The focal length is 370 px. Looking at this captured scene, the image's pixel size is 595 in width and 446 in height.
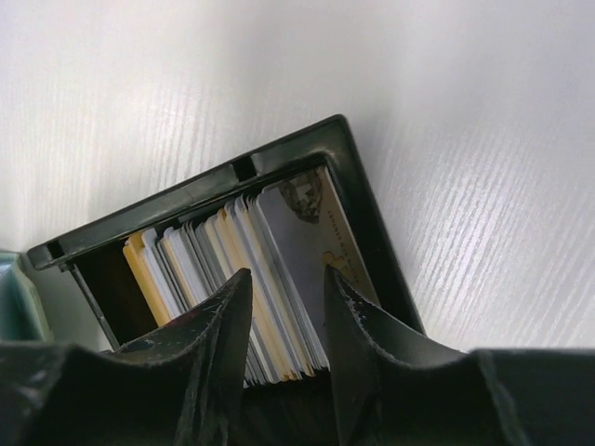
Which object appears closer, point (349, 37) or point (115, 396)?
point (115, 396)

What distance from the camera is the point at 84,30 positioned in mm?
201

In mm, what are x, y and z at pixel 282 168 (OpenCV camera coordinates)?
(-6, -21, 136)

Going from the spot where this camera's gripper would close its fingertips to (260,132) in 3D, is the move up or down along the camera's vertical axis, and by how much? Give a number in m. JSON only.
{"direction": "up", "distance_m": 0.069}

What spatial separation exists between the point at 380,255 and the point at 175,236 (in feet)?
0.299

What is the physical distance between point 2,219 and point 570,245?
346 mm

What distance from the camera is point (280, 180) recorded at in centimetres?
14.4

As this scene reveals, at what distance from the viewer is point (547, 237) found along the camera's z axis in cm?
17.0

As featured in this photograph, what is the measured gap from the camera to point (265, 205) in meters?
0.147

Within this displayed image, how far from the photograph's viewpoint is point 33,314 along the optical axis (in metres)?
0.246

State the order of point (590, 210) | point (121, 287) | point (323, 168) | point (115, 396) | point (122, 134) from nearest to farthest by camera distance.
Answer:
point (115, 396)
point (323, 168)
point (590, 210)
point (121, 287)
point (122, 134)

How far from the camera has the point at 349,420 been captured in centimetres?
8.7

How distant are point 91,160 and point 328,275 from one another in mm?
173

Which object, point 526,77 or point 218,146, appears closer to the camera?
point 526,77

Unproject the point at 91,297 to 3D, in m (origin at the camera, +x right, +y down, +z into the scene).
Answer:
(-0.105, 0.036, 0.184)

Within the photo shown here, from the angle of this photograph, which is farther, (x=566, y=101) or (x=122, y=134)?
(x=122, y=134)

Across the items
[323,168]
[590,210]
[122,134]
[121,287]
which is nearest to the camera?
[323,168]

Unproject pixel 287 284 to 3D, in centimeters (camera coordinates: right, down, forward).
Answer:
(-0.4, 2.5, 15.8)

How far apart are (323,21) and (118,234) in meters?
0.137

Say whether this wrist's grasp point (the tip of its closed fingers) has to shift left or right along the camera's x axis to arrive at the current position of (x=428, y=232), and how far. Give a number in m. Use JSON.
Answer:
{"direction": "right", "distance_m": 0.070}

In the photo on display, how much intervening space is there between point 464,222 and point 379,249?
0.226ft

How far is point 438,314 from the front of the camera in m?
0.193

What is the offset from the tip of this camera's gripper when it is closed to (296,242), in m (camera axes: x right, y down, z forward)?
(0.003, -0.014, 0.002)

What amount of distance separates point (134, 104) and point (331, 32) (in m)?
0.116

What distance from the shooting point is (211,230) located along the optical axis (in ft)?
0.520

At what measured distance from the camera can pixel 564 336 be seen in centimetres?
18.0

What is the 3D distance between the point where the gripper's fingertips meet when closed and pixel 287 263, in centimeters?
0.7
